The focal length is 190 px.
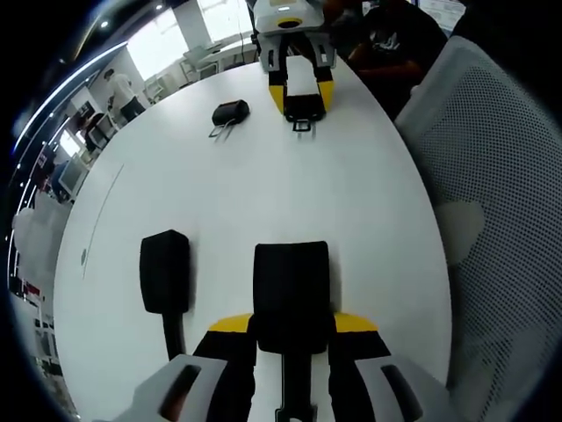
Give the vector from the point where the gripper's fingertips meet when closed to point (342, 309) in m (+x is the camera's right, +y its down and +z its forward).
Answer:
(0.035, 0.003, 0.005)

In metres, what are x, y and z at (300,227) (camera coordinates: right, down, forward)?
(0.009, 0.002, 0.154)

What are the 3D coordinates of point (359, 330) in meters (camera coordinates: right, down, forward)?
(0.034, 0.051, 0.075)

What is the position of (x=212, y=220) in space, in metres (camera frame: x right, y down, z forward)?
(-0.076, -0.004, 0.173)

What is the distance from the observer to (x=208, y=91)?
1.203 feet

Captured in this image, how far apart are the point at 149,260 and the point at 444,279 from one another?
0.258 m

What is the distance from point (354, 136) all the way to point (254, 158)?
0.394 ft

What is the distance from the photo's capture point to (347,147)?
0.186 metres

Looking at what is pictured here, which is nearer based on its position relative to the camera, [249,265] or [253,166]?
[249,265]

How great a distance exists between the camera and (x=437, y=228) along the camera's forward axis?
13.0 cm

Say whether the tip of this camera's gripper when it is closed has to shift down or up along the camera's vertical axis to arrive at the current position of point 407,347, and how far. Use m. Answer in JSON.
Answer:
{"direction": "down", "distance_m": 0.034}

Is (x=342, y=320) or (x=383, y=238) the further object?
(x=383, y=238)

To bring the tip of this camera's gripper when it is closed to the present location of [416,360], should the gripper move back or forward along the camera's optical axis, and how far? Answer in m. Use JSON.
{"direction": "back", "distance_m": 0.027}

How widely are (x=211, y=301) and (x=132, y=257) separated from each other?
0.468 ft

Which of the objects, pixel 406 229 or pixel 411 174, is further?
pixel 411 174

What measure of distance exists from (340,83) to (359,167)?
9.20 inches

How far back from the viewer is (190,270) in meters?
0.153

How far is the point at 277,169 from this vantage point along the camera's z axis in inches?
7.36

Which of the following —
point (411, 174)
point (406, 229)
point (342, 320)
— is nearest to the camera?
point (342, 320)

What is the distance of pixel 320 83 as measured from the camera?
18.9cm

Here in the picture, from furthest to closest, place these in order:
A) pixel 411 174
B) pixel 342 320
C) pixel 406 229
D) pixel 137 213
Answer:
pixel 137 213 > pixel 411 174 > pixel 406 229 > pixel 342 320

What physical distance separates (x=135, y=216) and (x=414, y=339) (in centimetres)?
35.1

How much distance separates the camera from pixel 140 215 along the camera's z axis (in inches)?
7.90

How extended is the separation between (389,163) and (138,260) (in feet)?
1.014

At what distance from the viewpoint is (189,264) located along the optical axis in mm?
155

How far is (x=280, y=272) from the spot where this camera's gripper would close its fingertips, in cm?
3.3

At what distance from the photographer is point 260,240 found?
0.507 ft
